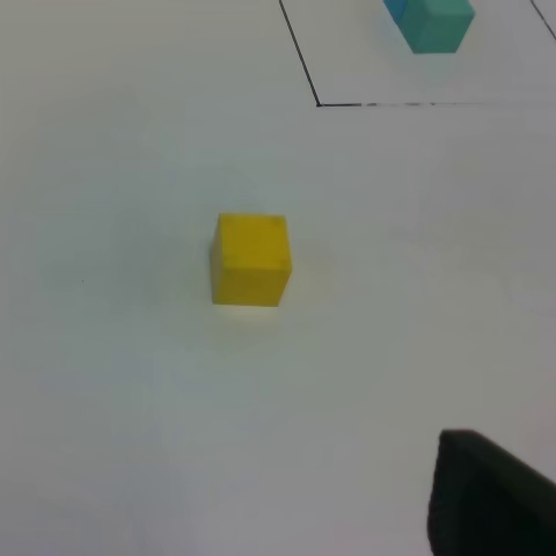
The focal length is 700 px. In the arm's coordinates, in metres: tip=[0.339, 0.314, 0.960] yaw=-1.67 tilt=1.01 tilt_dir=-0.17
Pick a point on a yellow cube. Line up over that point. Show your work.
Yellow cube: pixel (250, 251)
Spot straight below the gripper: below the picture
Error right in the picture ≈ 0.052 m
Error up in the picture ≈ 0.189 m
Picture right, in the arm's axes = (cos(yaw), sin(yaw)) = (cos(-1.67), sin(-1.67)) = (-0.099, -0.995)
Picture up, in the arm's axes = (-sin(yaw), cos(yaw)) = (0.995, -0.099)
Move = error right × picture right + error up × picture up = 0.052 × (-0.099, -0.995) + 0.189 × (0.995, -0.099) = (0.183, -0.070) m
Target = tip + move = (0.339, 0.314) + (0.183, -0.070) = (0.522, 0.244) m
Length of the move = √(0.183² + (-0.070)²) = 0.196 m
Lined up before the move (within 0.02 m)? 0.196 ≥ 0.02, so no
